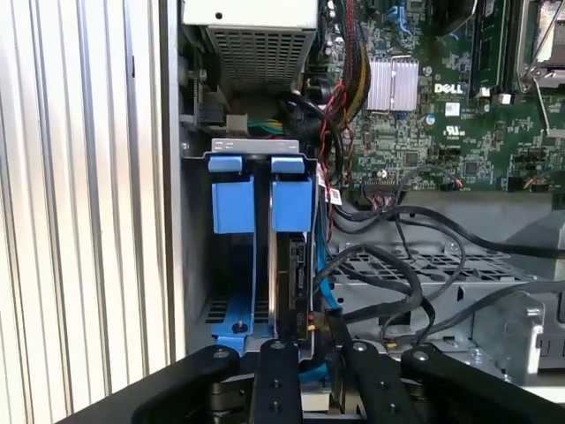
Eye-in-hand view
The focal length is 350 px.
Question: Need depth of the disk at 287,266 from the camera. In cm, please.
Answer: 19.0 cm

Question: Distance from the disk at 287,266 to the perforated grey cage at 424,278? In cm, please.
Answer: 12.9 cm

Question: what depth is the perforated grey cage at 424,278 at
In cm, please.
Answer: 26.3 cm

